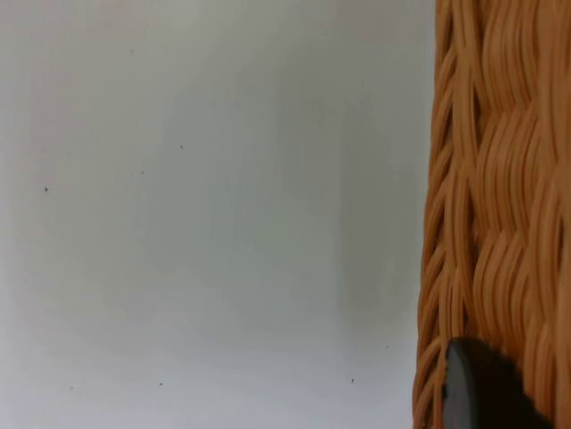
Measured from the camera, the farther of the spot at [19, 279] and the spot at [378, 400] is the spot at [378, 400].
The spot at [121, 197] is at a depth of 0.240 meters.
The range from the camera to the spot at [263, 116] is 0.271 meters.
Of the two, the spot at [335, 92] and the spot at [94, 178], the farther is the spot at [335, 92].
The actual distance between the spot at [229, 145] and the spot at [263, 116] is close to 0.023 meters.
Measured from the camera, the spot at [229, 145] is 0.263 meters away.
